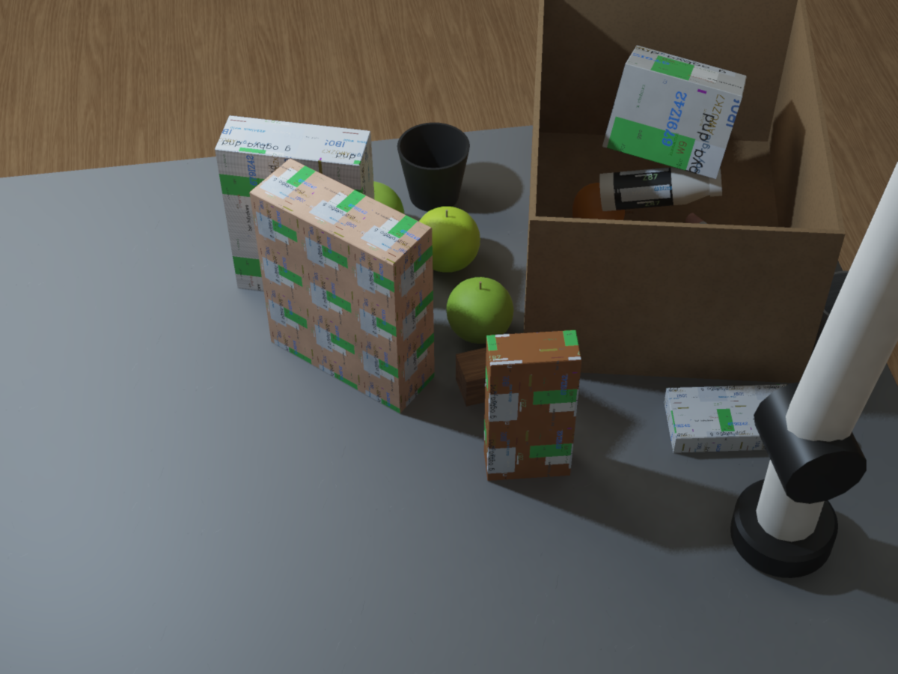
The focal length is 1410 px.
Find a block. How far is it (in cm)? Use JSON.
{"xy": [471, 375], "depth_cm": 146.1}
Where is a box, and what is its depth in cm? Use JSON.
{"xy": [346, 283], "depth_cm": 138.2}
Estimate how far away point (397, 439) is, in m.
1.46
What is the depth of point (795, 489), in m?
1.24
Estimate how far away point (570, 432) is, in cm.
137.1
